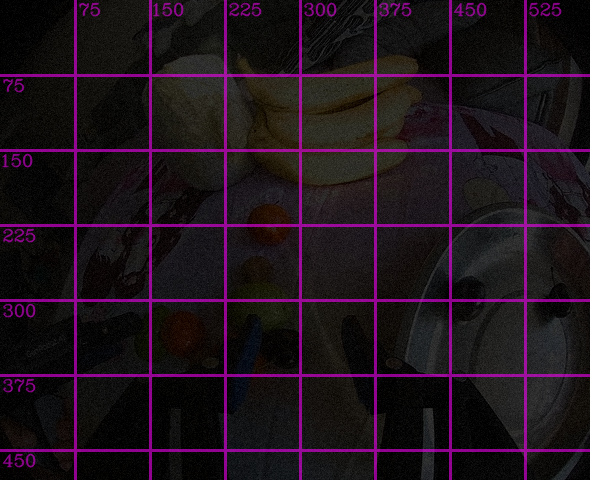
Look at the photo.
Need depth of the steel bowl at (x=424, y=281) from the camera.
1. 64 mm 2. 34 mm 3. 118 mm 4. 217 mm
3.
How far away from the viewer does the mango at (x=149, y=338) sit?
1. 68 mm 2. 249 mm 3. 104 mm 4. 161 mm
4.
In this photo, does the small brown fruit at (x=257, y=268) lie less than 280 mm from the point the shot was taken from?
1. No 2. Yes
2.
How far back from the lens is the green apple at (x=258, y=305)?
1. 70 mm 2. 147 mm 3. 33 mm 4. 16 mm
2.
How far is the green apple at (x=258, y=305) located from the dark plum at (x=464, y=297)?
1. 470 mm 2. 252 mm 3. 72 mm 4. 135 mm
4.
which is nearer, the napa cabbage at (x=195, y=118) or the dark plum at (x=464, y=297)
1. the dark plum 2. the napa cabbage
1.
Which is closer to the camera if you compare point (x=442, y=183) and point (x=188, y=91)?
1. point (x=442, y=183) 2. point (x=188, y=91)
2.
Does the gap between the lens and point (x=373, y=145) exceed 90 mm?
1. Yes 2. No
1.
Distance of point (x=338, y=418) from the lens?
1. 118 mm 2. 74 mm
1.
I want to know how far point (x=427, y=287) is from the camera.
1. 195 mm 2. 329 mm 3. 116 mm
3.
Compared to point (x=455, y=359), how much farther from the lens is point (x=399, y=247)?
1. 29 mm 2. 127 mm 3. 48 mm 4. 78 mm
3.
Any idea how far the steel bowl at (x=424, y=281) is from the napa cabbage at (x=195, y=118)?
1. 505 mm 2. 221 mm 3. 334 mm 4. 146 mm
2.
